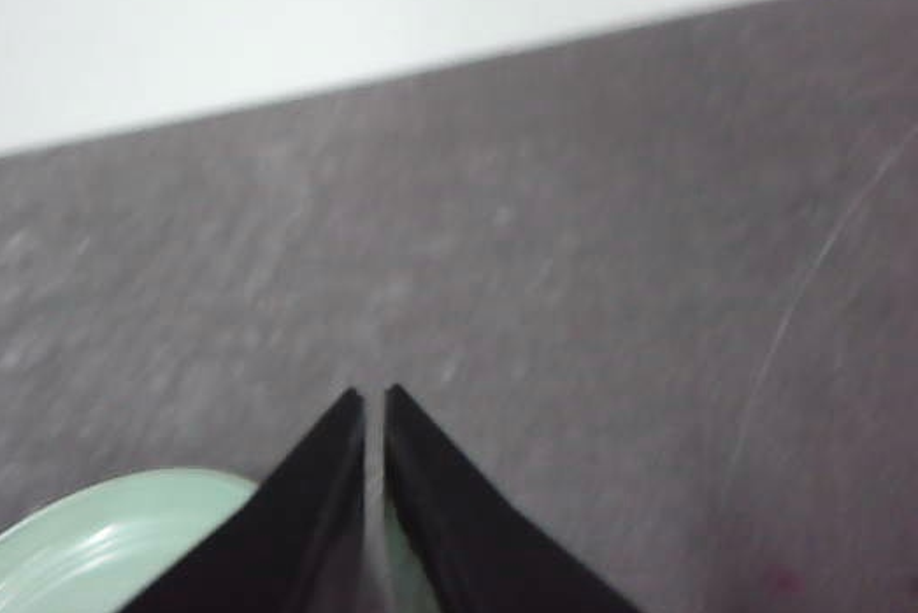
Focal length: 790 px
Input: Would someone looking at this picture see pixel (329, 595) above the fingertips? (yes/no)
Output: No
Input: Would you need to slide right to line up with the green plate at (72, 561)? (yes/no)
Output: No
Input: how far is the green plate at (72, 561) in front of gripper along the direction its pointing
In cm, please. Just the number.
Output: 16.3
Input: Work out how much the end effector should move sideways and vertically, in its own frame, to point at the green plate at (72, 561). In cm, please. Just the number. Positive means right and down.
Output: (-12.9, 18.7)
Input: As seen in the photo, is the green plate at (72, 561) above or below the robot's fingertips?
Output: Below
